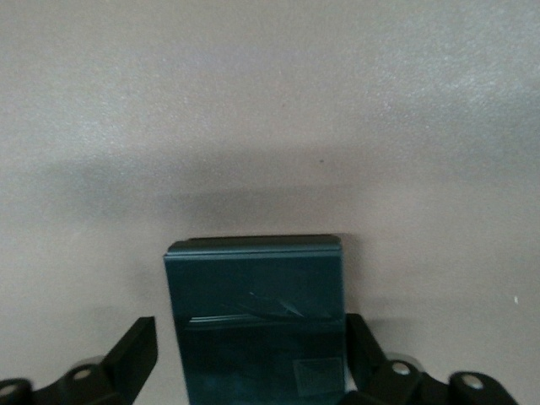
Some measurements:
So how far is the spot at [484, 358] from the small black flat phone located at [257, 312]? No need to be exact. Reply in plain English. Answer: The direct distance between the spot at [484, 358] and the small black flat phone located at [257, 312] works out to 0.10 m.
How far off is the small black flat phone located at [257, 312] from whoever took this picture? No need to be exact. Reply in plain English. Answer: The depth of the small black flat phone located at [257, 312] is 0.13 m.
How far away does the spot at [443, 13] sit from the point where this was shot? No need to be exact. Reply in plain English. Answer: The depth of the spot at [443, 13] is 0.11 m.
What's the camera's distance to the spot at [103, 152]? No need to be exact. Reply in plain English. Answer: Seen from the camera, the spot at [103, 152] lies at a depth of 0.14 m.
